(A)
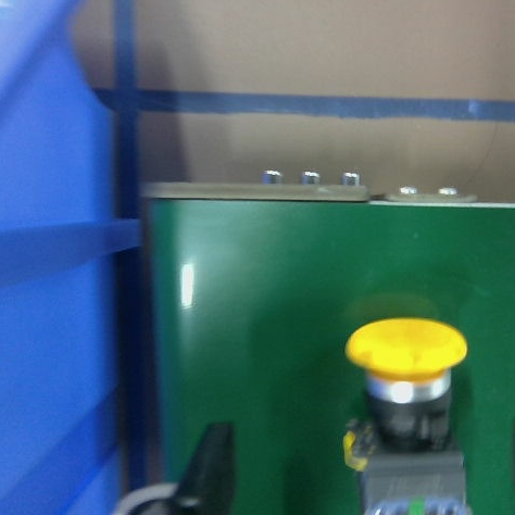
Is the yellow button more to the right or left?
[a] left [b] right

b

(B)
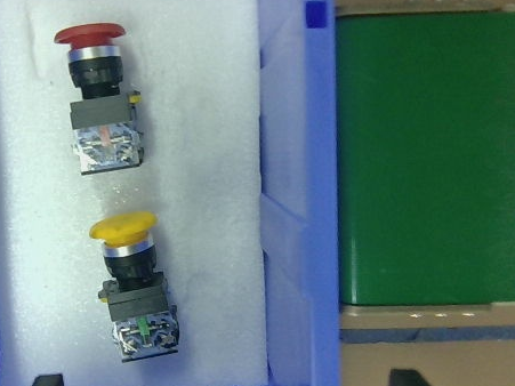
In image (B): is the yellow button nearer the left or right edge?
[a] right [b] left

b

